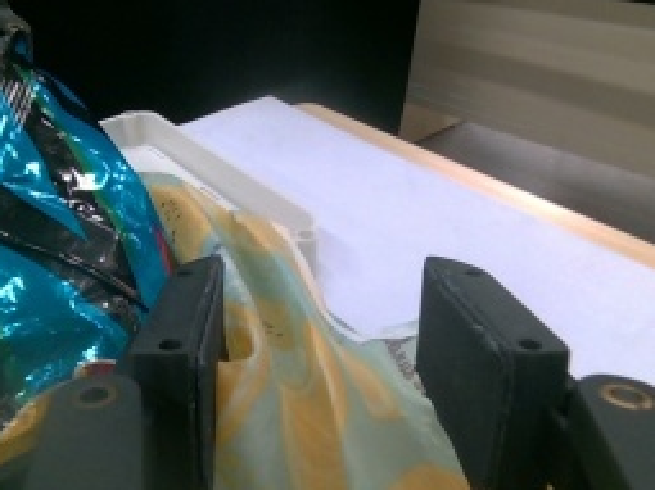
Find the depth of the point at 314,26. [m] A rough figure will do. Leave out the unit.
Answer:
1.3
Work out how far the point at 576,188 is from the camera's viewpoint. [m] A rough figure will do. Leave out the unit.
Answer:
1.6
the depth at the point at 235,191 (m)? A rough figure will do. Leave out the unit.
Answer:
0.5
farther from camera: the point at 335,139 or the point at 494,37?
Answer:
point at 494,37
